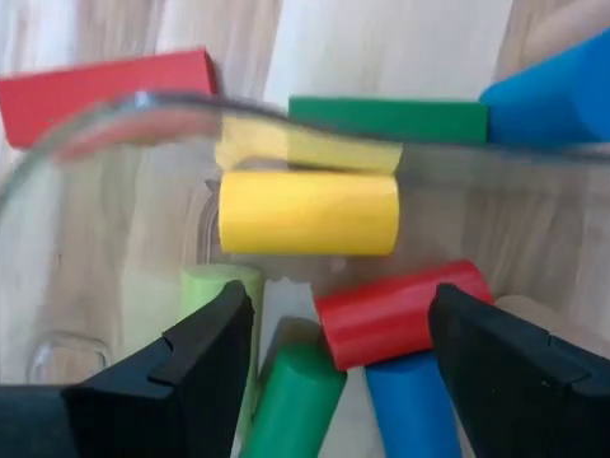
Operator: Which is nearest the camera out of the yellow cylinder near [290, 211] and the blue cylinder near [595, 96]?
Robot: blue cylinder
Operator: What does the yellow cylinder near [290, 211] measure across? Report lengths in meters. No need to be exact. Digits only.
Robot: 0.03
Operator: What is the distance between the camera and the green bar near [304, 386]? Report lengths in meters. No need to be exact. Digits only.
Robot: 0.14
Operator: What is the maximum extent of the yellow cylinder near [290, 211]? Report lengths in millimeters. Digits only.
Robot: 59
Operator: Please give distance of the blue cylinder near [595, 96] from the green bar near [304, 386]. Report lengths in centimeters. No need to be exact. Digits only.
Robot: 12
